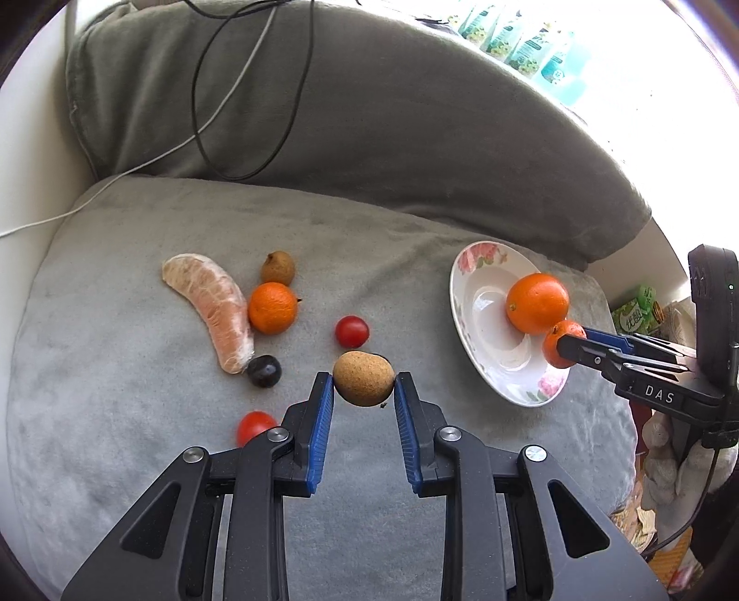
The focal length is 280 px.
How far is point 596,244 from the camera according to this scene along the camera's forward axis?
35.7 cm

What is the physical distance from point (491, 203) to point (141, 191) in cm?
40.8

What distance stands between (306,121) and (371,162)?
0.266ft

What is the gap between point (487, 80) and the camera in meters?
0.174

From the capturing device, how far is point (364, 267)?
254 millimetres

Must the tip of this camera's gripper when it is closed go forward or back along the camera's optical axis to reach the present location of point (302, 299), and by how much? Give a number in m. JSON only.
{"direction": "forward", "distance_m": 0.084}

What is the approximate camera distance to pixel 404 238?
28.3 cm

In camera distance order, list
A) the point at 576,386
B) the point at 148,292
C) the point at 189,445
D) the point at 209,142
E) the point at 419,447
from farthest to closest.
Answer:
the point at 576,386 → the point at 209,142 → the point at 148,292 → the point at 189,445 → the point at 419,447

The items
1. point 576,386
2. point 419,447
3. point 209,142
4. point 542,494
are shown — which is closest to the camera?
point 542,494

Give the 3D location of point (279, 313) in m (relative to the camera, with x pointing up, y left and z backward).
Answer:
(-0.004, 0.058, -0.188)

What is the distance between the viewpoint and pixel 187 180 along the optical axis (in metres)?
0.233

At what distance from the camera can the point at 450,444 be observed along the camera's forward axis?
73 mm

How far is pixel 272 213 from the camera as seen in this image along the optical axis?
0.249m

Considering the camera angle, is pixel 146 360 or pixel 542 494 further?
pixel 146 360

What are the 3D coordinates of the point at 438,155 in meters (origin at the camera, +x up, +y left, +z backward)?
(0.158, -0.076, -0.258)

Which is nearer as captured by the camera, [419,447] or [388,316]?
[419,447]

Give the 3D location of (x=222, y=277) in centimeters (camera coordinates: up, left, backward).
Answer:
(2.2, 10.3, -18.8)

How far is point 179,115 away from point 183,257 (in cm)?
15.2

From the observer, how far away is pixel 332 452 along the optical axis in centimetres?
18.0

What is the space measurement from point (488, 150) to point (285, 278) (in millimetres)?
242

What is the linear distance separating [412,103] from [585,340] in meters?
0.239

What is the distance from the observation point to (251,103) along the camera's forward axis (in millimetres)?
193

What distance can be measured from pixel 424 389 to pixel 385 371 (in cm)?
11.9

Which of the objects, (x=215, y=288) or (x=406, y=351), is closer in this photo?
(x=215, y=288)

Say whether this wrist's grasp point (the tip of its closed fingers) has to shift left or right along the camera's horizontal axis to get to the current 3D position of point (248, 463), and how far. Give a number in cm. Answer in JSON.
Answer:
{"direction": "left", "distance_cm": 3.2}

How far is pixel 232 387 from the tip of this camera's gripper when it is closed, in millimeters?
108

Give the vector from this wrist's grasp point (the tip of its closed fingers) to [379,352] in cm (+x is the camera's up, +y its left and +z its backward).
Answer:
(-0.1, -1.2, -9.4)
